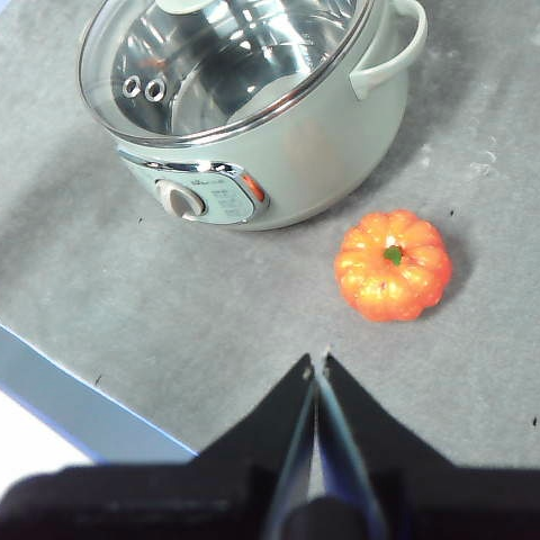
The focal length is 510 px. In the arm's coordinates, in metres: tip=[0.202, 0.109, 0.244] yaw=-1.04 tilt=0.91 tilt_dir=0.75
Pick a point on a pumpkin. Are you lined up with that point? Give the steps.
Pumpkin: at (392, 264)
Where the gripper would land if it went straight down: (409, 477)
Error right in the picture ≈ 0.005 m, after correcting for the viewing angle (in raw pixels, the point is left of the landing spot)
Error up in the picture ≈ 0.128 m
Picture right, in the arm's axes = (cos(yaw), sin(yaw)) = (cos(-1.04), sin(-1.04)) = (0.506, -0.862)
Picture up, in the arm's axes = (-sin(yaw), cos(yaw)) = (0.862, 0.506)
Move = error right · picture right + error up · picture up = 0.005 · (0.506, -0.862) + 0.128 · (0.862, 0.506) = (0.113, 0.060) m
New position = tip + move = (0.202, 0.109) + (0.113, 0.060) = (0.315, 0.169) m
Length of the move = √(0.113² + 0.060²) = 0.128 m
Lined up (within 0.02 m)? 0.128 ≥ 0.02, so no
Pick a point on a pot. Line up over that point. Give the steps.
Pot: at (275, 123)
Where the gripper would land if it went straight down: (409, 477)
Error right in the picture ≈ -0.056 m
Error up in the picture ≈ 0.197 m
Picture right, in the arm's axes = (cos(yaw), sin(yaw)) = (cos(-1.04), sin(-1.04)) = (0.506, -0.862)
Picture up, in the arm's axes = (-sin(yaw), cos(yaw)) = (0.862, 0.506)
Move = error right · picture right + error up · picture up = -0.056 · (0.506, -0.862) + 0.197 · (0.862, 0.506) = (0.141, 0.148) m
New position = tip + move = (0.202, 0.109) + (0.141, 0.148) = (0.343, 0.257) m
Length of the move = √(0.141² + 0.148²) = 0.204 m
Lined up before the move (within 0.02 m)? 0.204 ≥ 0.02, so no
